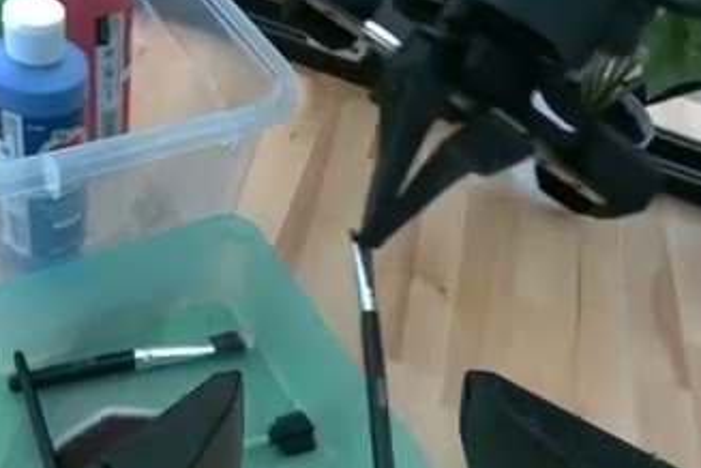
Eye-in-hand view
Prompt: Is the dark-handled brush at (133, 359) still farther away than 20 cm along the line the tool tip is pointing? Answer in JSON.
Response: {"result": true}

Prompt: How far does the blue-purple paint bottle sit to either side of the jaws? Give it in cm. Answer in JSON. Positive means right.
Response: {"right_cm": -13}

Prompt: Is the blue-purple paint bottle still farther away than 10 cm along the line the tool tip is pointing? Answer in JSON.
Response: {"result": true}

Prompt: Where's the dark-handled brush at (133, 359) relative to the claw, left or right? Answer in JSON.
Response: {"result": "left"}

